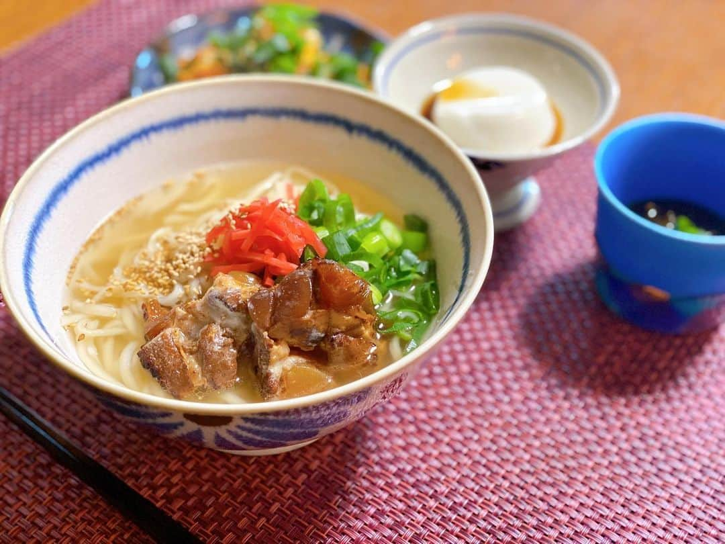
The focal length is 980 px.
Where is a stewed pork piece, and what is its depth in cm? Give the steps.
Position in the image: (311, 322)
Opposite edges: (255, 354), (370, 290)
Apparent span = √((370 - 255)² + (354 - 290)²) = 132 px
Real span ≈ 4.5 cm
Depth = focal length × real span / apparent span = 980 × 4.5 / 132 = 33.4 cm
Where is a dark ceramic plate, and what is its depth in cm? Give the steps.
Position in the image: (225, 23)
Opposite edges: (135, 58), (381, 32)
Apparent span = √((381 - 135)² + (58 - 32)²) = 247 px
Real span ≈ 14.3 cm
Depth = focal length × real span / apparent span = 980 × 14.3 / 247 = 56.7 cm
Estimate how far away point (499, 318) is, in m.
0.41
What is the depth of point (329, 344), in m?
0.34
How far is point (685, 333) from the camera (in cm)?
40.7
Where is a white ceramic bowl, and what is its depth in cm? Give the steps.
Position in the image: (516, 51)
Opposite edges: (397, 37), (595, 131)
Apparent span = √((595 - 397)² + (131 - 37)²) = 219 px
Real span ≈ 11.2 cm
Depth = focal length × real span / apparent span = 980 × 11.2 / 219 = 50.1 cm
